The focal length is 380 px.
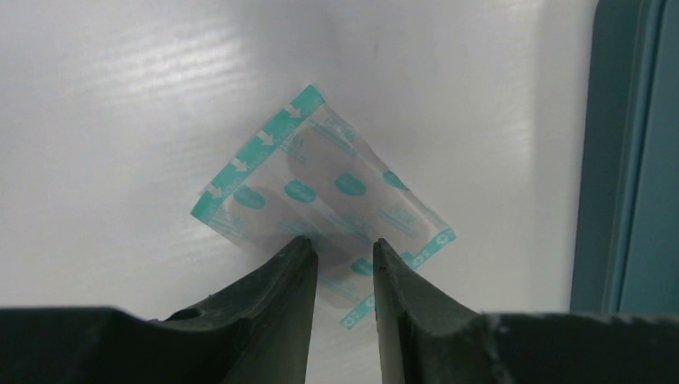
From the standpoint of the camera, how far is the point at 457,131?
143mm

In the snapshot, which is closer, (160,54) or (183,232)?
(160,54)

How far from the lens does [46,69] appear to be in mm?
119

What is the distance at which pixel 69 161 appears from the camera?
0.425 ft

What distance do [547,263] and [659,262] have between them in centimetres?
6.3

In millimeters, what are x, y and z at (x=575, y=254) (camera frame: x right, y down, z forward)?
(111, 30, 171)

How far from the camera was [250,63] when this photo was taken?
0.412 feet

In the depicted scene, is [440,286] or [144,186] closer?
[144,186]

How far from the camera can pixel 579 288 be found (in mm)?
171

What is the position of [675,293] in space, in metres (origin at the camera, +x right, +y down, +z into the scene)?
(0.177, 0.053, 0.188)

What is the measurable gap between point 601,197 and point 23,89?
0.208m

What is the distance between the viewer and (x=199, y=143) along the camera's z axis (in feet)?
0.435

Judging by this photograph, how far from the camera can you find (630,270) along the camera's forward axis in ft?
0.586

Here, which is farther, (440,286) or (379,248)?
(440,286)

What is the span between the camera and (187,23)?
119mm

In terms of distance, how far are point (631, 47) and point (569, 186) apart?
5.9 cm

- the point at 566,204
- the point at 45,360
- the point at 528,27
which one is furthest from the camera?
the point at 566,204

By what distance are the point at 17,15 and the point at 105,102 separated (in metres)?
0.030

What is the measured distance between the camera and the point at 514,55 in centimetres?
13.5

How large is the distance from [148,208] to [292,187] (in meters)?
0.053

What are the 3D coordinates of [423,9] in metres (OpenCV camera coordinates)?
(0.028, -0.061, 0.126)

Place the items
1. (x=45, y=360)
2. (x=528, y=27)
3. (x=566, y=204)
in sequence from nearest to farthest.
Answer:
(x=45, y=360) < (x=528, y=27) < (x=566, y=204)

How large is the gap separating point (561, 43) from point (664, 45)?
0.044 m
